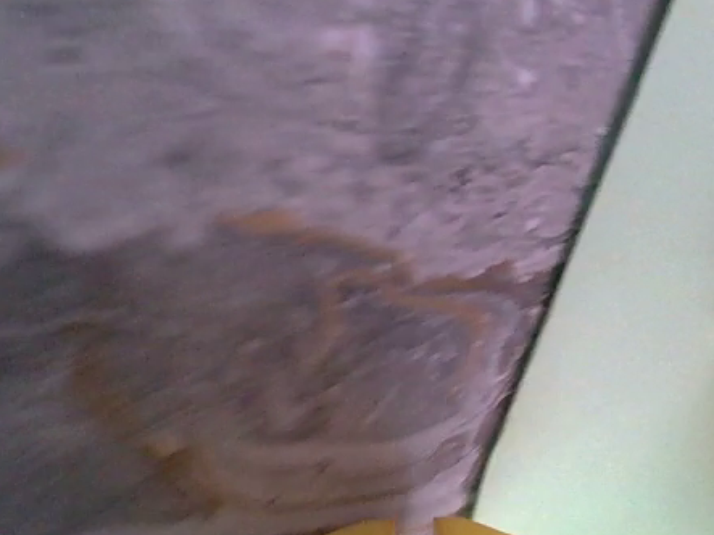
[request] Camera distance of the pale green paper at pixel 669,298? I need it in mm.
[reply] 111 mm
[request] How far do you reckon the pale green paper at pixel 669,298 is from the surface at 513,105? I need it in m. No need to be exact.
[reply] 0.06 m
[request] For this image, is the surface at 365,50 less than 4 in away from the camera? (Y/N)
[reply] Y
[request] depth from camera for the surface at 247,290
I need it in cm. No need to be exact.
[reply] 6 cm
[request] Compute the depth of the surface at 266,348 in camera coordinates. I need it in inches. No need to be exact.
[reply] 3 in
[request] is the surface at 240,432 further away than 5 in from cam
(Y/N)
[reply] N
